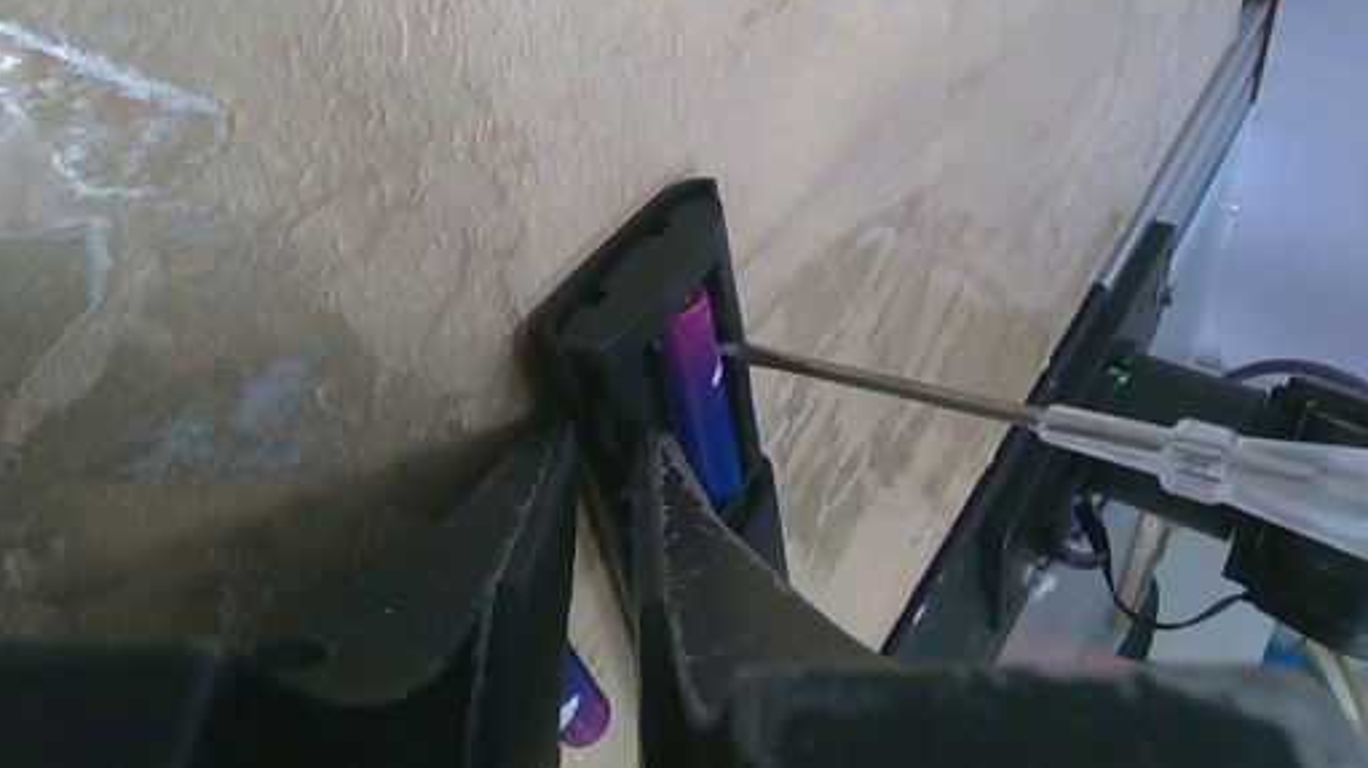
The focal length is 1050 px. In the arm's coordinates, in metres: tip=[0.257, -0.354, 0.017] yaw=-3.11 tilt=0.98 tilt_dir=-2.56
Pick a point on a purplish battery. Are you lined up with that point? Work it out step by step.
Purplish battery: at (705, 392)
Where the gripper would land if it went straight down: (602, 451)
Offset right in the picture ≈ 0.019 m
Offset up in the picture ≈ 0.002 m
Picture right, in the arm's axes = (cos(yaw), sin(yaw)) = (cos(-3.11), sin(-3.11)) = (-1.000, -0.032)
Picture up, in the arm's axes = (-sin(yaw), cos(yaw)) = (0.032, -1.000)
Move = offset right × picture right + offset up × picture up = 0.019 × (-1.000, -0.032) + 0.002 × (0.032, -1.000) = (-0.019, -0.003) m
New position = tip + move = (0.257, -0.354) + (-0.019, -0.003) = (0.238, -0.357) m
Distance to move = √((-0.019)² + (-0.003)²) = 0.019 m
Lined up (within 0.02 m)? 0.019 < 0.02, so yes
